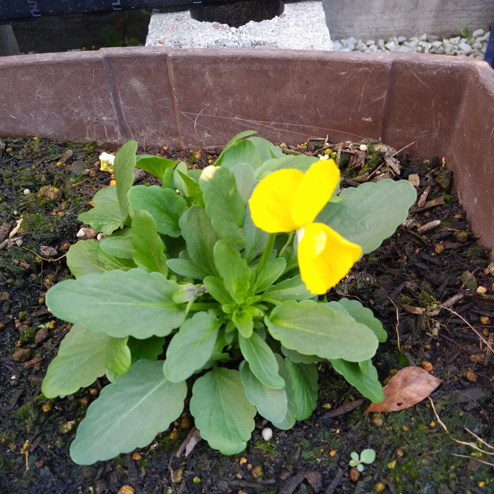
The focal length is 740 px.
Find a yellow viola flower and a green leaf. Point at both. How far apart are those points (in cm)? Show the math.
Yellow viola flower: pixel (299, 215), depth ~ 27.6 cm
Green leaf: pixel (118, 303), depth ~ 31.4 cm
Difference across the image ~ 8.2 cm
Depth difference = 31.4 - 27.6 = 3.8 cm
Total distance = sqrt(difference across the image**2 + depth difference**2) = sqrt(8.2**2 + 3.8**2) = 9.0 cm
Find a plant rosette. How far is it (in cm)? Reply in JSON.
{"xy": [217, 294], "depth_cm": 33.2}
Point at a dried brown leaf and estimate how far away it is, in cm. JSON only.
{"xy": [406, 389], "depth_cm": 35.1}
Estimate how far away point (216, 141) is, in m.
0.495
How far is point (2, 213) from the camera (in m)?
0.460
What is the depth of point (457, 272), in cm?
39.9
